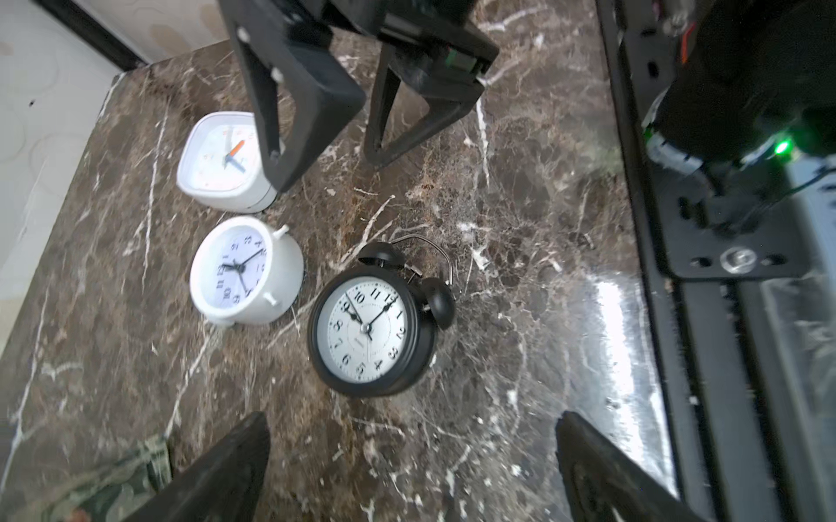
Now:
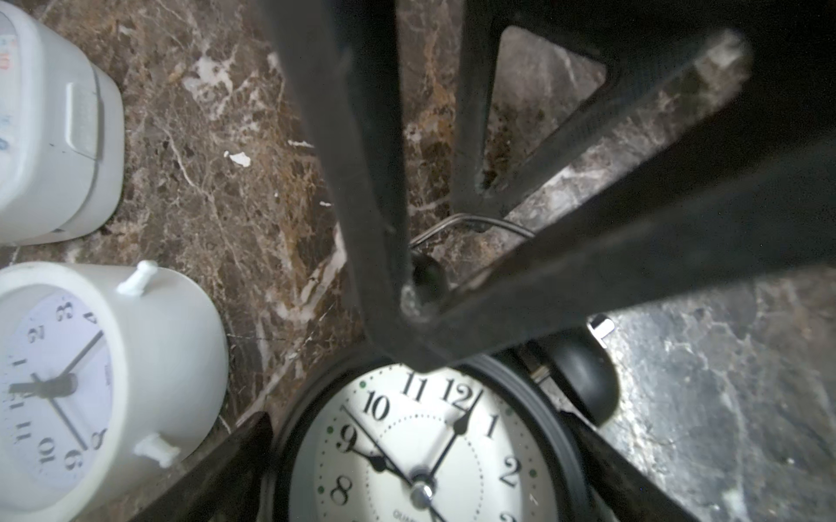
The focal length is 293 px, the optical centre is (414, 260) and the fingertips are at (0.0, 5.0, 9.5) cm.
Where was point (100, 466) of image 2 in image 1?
[251, 297]
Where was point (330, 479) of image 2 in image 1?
[335, 320]
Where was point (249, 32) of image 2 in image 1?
[349, 135]
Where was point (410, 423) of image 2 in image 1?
[370, 306]
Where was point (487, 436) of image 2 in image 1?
[396, 318]
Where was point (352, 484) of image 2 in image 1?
[342, 324]
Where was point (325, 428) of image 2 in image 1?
[338, 301]
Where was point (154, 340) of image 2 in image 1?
[279, 258]
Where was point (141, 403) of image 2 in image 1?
[269, 279]
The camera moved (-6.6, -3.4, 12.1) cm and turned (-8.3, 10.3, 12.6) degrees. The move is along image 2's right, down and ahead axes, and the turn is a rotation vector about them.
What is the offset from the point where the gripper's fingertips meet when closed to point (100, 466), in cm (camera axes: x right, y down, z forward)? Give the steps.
In image 1: (251, 297)
Lens distortion: small
Corrected for the turn = (251, 297) rotated by (8.3, -10.3, -12.6) degrees = (187, 301)
Disparity in y = 301 - 466 = -165 px
Pixels from centre = 301 - 260 = 41 px
Depth = (focal length · move down - pixels from centre · move ahead) / disparity = (293 · (-3.4) - 41 · 12.1) / (-165) = (-996.2 - 496.1) / (-165) = -1492.3 / (-165) = 9.0 cm
Right of the camera ≈ -9.7 cm
Down from the camera ≈ 6.0 cm
Offset = (right, down, depth) - fingertips = (-9.7, 6.0, 9.0) - (0.0, 5.0, 9.5) = (-9.7, 1.0, -0.5) cm
Is that point where the fingertips would close? no
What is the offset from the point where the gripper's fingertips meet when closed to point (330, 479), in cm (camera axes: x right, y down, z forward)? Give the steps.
In image 1: (335, 320)
Lens distortion: small
Corrected for the turn = (335, 320) rotated by (8.3, -10.3, -12.6) degrees = (289, 302)
Disparity in y = 302 - 479 = -177 px
Pixels from centre = 302 - 260 = 42 px
Depth = (focal length · move down - pixels from centre · move ahead) / disparity = (293 · (-3.4) - 42 · 12.1) / (-177) = (-996.2 - 508.2) / (-177) = -1504.4 / (-177) = 8.5 cm
Right of the camera ≈ -2.4 cm
Down from the camera ≈ 6.0 cm
Offset = (right, down, depth) - fingertips = (-2.4, 6.0, 8.5) - (0.0, 5.0, 9.5) = (-2.4, 1.0, -1.0) cm
Is that point where the fingertips would close? maybe
